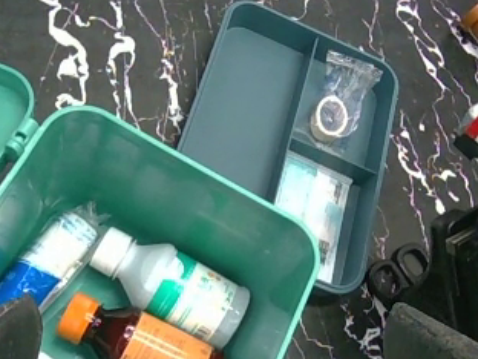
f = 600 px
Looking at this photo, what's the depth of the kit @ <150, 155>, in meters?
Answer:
0.32 meters
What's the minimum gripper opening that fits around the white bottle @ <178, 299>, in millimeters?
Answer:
42 millimeters
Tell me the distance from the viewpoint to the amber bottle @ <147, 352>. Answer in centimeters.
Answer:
35 centimeters
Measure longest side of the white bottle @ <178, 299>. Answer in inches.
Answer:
4 inches
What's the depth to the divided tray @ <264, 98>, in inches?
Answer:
19 inches
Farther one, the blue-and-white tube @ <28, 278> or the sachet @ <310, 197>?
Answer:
the sachet
